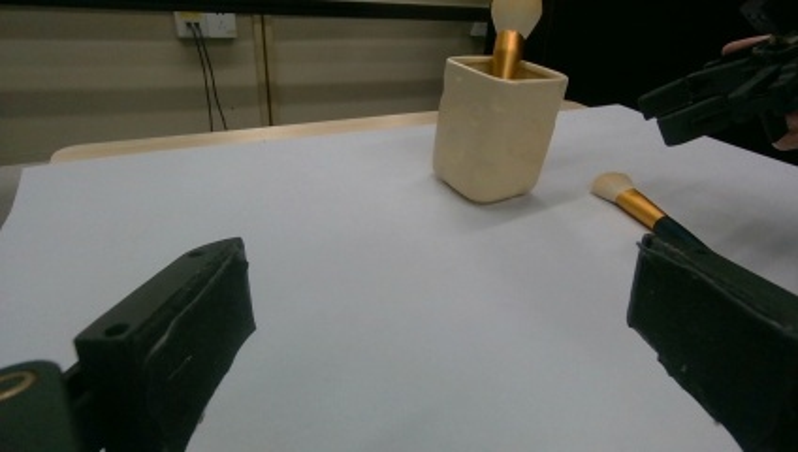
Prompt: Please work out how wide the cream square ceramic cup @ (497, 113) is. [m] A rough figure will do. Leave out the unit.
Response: 0.10

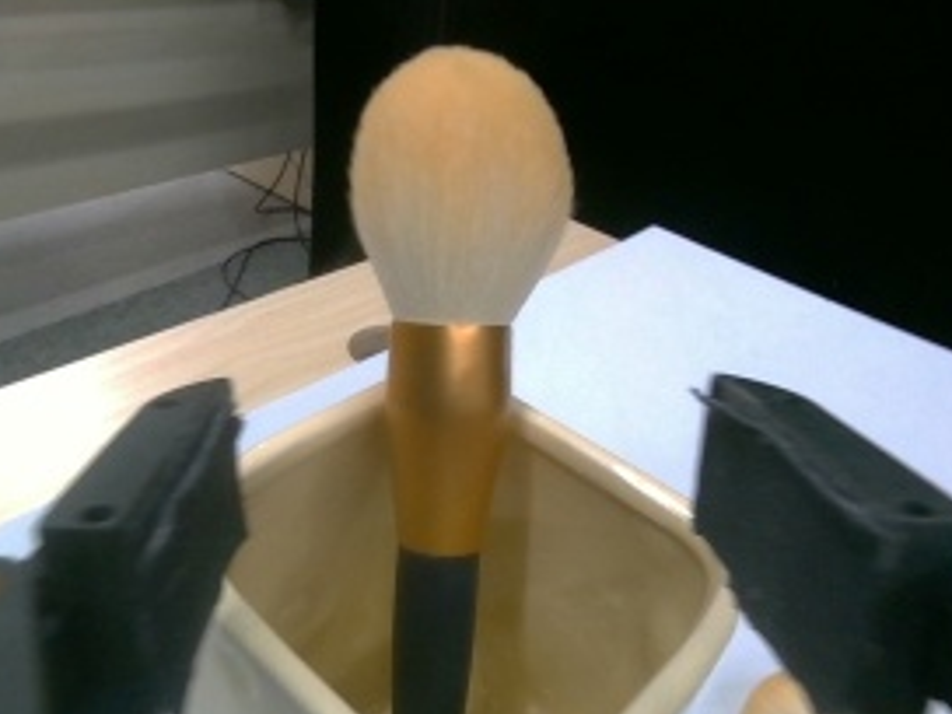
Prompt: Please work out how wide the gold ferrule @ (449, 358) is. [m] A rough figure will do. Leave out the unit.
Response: 0.02

